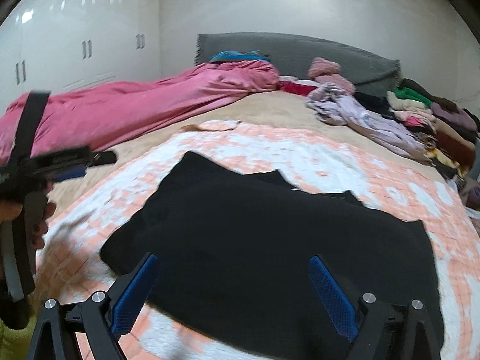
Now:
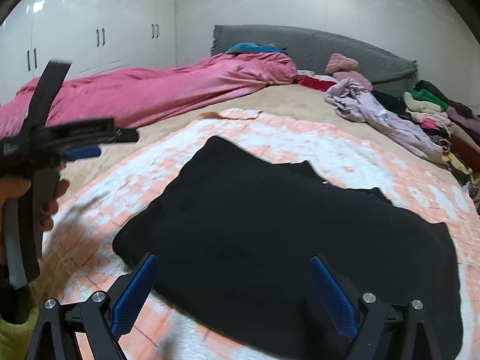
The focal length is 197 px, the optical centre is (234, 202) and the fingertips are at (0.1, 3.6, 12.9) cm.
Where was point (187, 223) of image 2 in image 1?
[164, 232]
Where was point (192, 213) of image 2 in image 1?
[168, 223]
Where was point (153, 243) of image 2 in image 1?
[137, 252]
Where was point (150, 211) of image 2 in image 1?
[133, 223]
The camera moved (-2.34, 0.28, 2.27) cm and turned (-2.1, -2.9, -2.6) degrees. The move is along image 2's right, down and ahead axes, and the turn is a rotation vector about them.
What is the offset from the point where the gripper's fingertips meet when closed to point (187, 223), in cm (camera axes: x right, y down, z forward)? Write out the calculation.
Same point in image 1: (164, 232)
Lens distortion: too large to triangulate
Depth ≈ 19.0 cm
Right of the camera = (x - centre x) × depth / focal length = (187 - 234) × 19.0 / 197 = -4.5 cm
Down from the camera = (y - centre y) × depth / focal length = (223 - 202) × 19.0 / 197 = 2.0 cm
Offset = (right, down, depth) - fingertips = (-4.5, 2.0, 19.0) - (0.1, 3.6, 12.9) = (-4.6, -1.6, 6.1) cm
Between the fingers? no
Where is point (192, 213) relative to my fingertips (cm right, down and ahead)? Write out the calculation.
Same point in image 1: (168, 223)
Lens distortion: too large to triangulate
Depth ≈ 20.1 cm
Right of the camera = (x - centre x) × depth / focal length = (192 - 234) × 20.1 / 197 = -4.3 cm
Down from the camera = (y - centre y) × depth / focal length = (213 - 202) × 20.1 / 197 = 1.1 cm
Offset = (right, down, depth) - fingertips = (-4.3, 1.1, 20.1) - (0.1, 3.6, 12.9) = (-4.4, -2.5, 7.2) cm
Between the fingers? no
